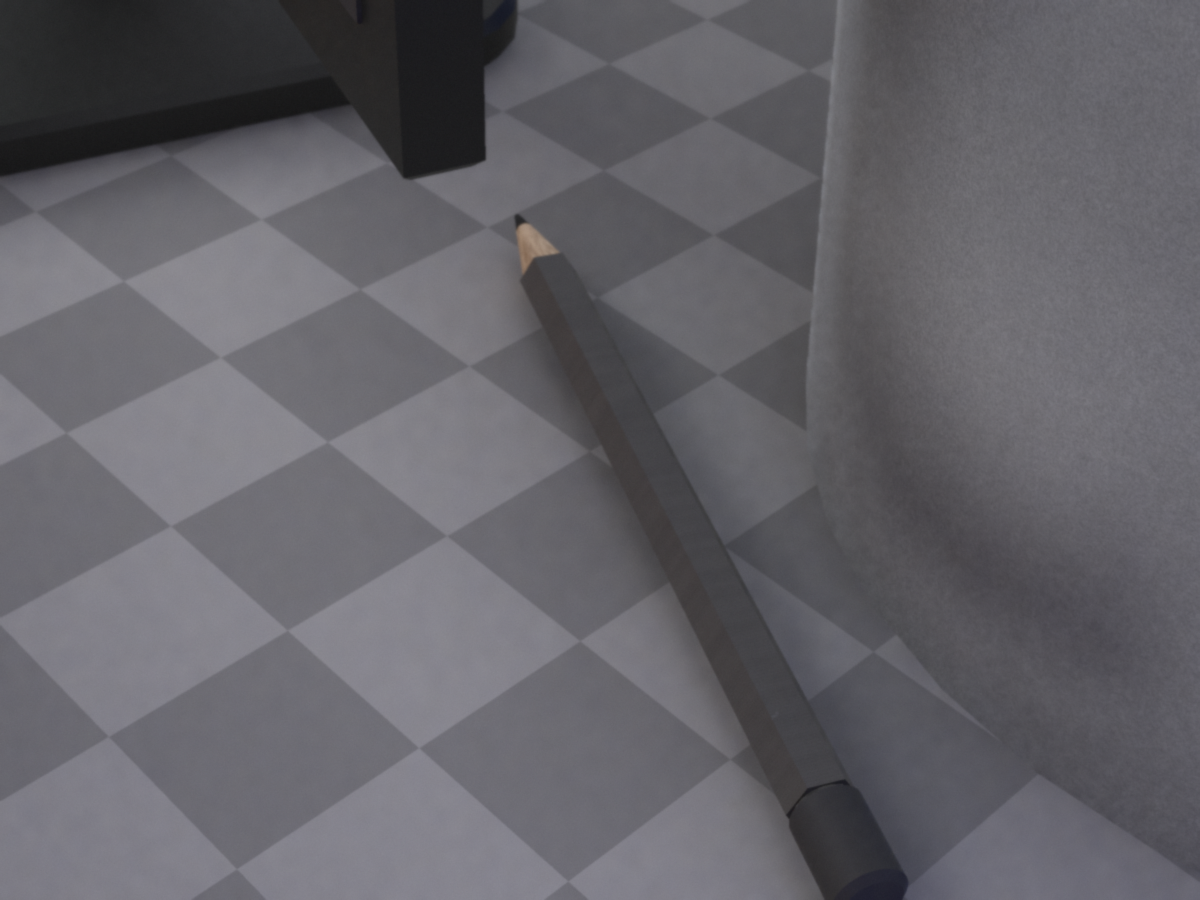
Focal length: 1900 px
Query: At what distance from the camera does the pencil at pixel (x=713, y=593) appear?
Result: approximately 9.8 inches
Query: Let me know the depth of point (x=1189, y=646).
Result: approximately 8.2 inches
Query: Camera distance of point (x=155, y=586)?
Result: approximately 10.3 inches
Query: What distance separates point (x=772, y=677) from the camera?
Result: approximately 9.4 inches
Query: In terms of distance from the camera, does point (x=571, y=188) exceed point (x=1193, y=144)?
Result: yes
